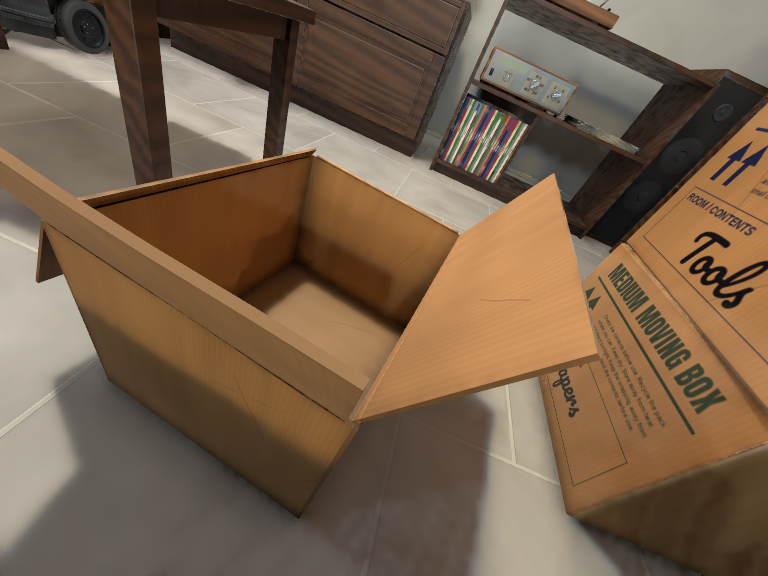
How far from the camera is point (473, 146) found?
159.7 cm

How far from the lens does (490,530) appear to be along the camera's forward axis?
44.2 cm

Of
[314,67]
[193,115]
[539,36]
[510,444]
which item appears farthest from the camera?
[539,36]

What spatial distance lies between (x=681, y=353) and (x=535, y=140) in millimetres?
1893

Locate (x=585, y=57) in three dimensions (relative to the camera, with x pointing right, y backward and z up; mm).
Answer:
(1105, -1652, 1264)

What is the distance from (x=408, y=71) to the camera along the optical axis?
1.436 metres

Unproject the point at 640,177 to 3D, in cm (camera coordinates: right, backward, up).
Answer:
(133.7, -157.1, 57.6)

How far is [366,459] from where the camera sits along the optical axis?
45.5 centimetres

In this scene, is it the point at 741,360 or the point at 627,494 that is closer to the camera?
the point at 741,360

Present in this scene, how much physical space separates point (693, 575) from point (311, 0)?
2161mm

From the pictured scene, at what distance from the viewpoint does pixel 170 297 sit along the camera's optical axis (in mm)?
152

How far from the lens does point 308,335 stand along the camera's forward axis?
57.8 centimetres

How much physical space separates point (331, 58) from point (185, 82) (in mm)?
683

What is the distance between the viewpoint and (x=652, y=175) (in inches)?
61.16

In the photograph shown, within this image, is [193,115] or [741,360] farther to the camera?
[193,115]

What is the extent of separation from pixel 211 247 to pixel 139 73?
0.967 feet

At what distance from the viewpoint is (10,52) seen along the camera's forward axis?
1009mm

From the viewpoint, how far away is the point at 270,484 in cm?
35.3

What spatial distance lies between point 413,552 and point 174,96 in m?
1.640

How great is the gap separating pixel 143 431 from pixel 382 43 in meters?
1.691

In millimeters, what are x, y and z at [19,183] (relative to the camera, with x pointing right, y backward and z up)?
(-143, -118, 41)

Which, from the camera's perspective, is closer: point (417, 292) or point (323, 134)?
point (417, 292)

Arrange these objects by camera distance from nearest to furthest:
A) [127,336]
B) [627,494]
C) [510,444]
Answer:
[127,336], [627,494], [510,444]
